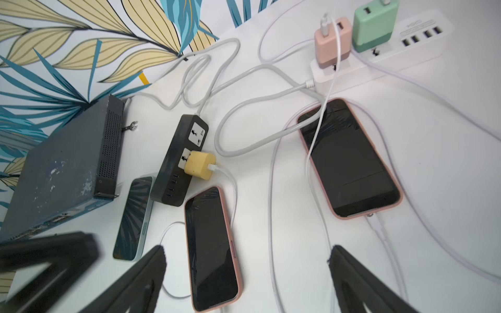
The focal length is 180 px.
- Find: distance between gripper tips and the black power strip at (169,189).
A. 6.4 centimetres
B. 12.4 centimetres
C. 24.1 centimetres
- C
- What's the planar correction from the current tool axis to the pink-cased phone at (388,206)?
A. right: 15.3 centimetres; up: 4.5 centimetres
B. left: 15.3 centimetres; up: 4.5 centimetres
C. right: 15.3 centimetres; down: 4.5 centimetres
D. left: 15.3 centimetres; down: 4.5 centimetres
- C
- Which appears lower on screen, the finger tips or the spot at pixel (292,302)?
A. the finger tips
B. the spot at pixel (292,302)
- B
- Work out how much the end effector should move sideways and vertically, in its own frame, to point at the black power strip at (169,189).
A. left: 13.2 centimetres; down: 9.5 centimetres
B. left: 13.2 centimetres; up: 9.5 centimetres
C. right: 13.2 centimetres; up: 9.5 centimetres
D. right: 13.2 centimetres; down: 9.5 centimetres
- A
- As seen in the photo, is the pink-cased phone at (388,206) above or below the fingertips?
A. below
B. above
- B
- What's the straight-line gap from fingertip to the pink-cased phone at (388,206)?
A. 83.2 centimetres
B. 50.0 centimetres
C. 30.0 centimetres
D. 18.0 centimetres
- D
